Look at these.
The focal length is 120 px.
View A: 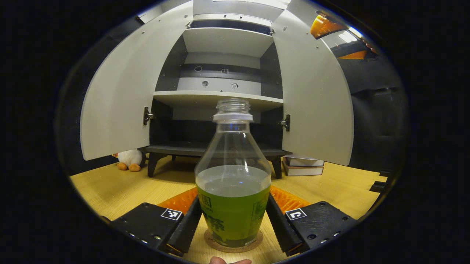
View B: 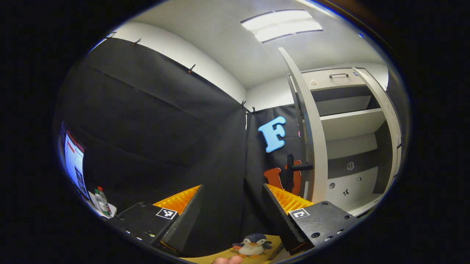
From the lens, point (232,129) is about 93.7 centimeters away.
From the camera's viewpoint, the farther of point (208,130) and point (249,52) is point (249,52).
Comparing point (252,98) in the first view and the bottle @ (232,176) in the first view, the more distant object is point (252,98) in the first view.
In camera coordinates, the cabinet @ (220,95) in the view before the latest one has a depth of 33.6 centimeters.
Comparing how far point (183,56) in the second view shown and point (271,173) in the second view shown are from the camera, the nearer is point (271,173) in the second view shown.
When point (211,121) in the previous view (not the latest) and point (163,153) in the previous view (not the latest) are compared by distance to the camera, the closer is point (163,153) in the previous view (not the latest).
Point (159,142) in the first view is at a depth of 38.5 centimeters.
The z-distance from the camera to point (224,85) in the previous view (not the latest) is 58.8 centimeters.
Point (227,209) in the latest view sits 65.0 centimeters from the camera.
